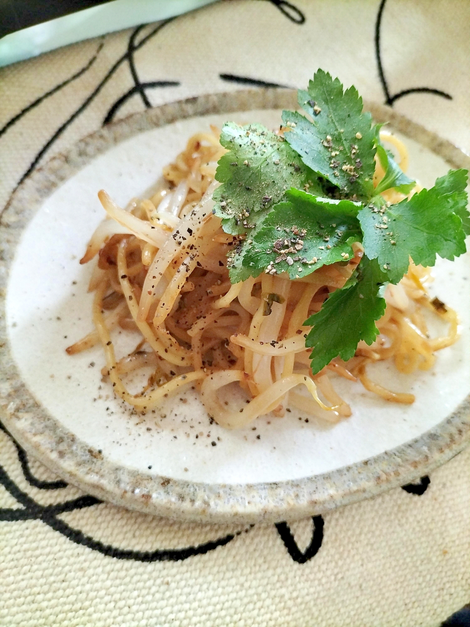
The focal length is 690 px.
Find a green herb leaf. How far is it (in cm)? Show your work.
Pixel: (334, 134)
Opposite edges: (310, 81), (362, 197)
Size in pixels = sqrt((362 - 310)^2 + (197 - 81)^2) = 127 px
Real size ≈ 4.0 cm
Depth = focal length * real size / size in pixels = 690 * 4.0 / 127 = 21.7 cm
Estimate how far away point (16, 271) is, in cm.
23.3
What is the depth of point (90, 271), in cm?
24.4
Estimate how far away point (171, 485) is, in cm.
20.2
